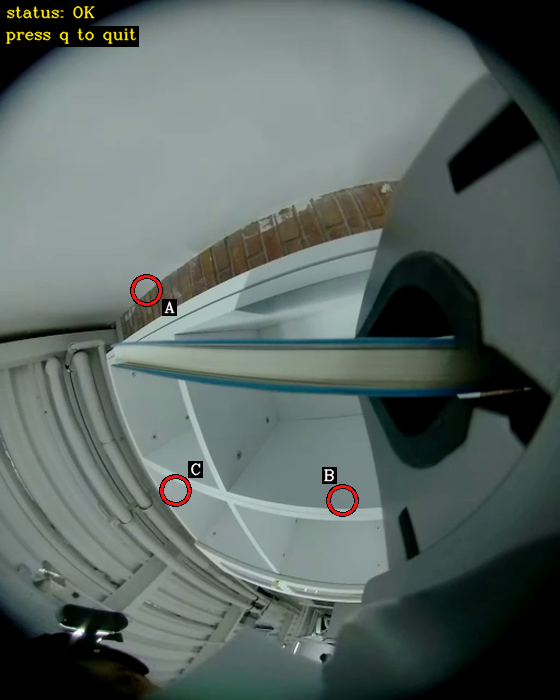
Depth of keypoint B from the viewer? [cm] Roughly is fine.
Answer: 16 cm.
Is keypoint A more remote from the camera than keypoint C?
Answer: Yes.
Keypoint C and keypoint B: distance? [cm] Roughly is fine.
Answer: 53 cm.
